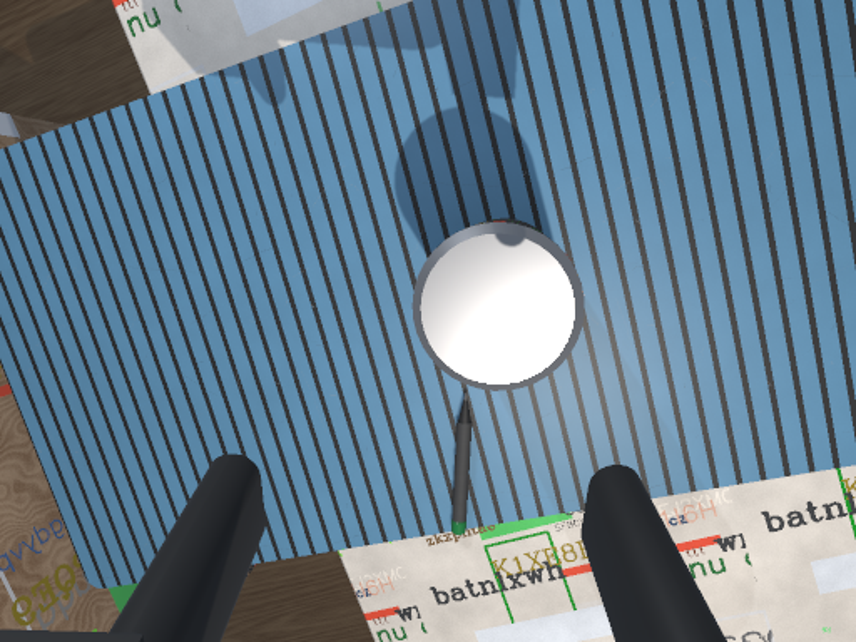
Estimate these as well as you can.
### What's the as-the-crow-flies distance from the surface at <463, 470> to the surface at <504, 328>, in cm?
about 16.2 cm

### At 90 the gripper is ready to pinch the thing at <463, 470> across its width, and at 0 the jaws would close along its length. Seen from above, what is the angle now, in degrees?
about 89°

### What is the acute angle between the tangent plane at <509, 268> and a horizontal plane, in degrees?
about 0°

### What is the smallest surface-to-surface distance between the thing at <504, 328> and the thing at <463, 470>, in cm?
about 4.2 cm

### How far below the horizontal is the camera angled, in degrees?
about 76°

